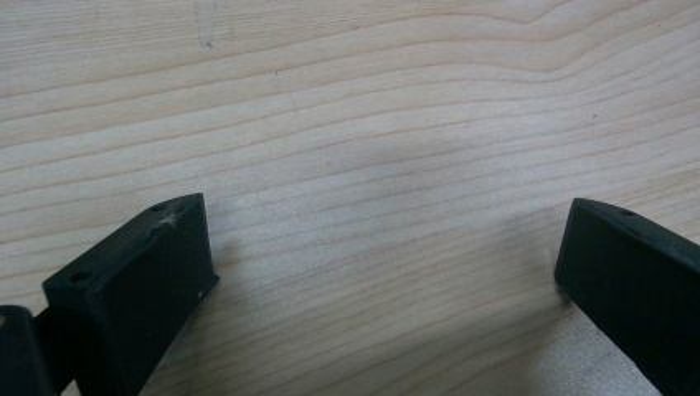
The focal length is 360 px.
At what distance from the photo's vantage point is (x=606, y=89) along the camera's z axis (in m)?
0.124

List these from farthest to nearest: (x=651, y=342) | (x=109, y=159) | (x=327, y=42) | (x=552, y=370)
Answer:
(x=327, y=42)
(x=109, y=159)
(x=552, y=370)
(x=651, y=342)

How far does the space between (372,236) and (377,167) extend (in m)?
0.023

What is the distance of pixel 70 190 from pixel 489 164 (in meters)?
0.130

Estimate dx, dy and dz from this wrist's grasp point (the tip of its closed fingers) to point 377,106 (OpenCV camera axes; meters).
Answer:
(-0.001, -0.038, 0.009)

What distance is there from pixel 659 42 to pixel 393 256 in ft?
0.435

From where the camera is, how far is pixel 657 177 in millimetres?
111

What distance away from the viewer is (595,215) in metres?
0.075

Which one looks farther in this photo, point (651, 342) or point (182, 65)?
point (182, 65)

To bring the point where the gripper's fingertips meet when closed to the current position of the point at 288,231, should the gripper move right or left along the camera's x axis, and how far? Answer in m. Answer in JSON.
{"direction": "left", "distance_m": 0.028}

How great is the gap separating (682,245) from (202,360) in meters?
0.105

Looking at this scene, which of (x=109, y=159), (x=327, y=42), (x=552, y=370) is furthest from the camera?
(x=327, y=42)

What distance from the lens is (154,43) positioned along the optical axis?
0.133 m

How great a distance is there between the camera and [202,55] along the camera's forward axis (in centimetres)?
13.1

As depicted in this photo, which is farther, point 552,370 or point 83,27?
point 83,27

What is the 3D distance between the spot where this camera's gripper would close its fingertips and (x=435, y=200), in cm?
1.7

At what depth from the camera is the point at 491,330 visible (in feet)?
0.308

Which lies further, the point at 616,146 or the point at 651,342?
the point at 616,146

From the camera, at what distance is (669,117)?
119 mm

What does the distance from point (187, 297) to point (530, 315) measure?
0.086 metres

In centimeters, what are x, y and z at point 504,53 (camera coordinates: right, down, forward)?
(5.8, -5.3, 13.1)

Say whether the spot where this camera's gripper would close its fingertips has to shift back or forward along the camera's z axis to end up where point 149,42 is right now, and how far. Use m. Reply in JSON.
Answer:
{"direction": "forward", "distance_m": 0.021}

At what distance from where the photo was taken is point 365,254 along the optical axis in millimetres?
101

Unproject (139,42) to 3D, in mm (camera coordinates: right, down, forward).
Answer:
(-79, -58, 133)

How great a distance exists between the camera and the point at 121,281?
5.8cm

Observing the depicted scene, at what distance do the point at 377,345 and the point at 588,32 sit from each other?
139 millimetres

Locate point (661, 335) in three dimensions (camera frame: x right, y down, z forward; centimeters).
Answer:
(5.6, 2.5, 6.3)
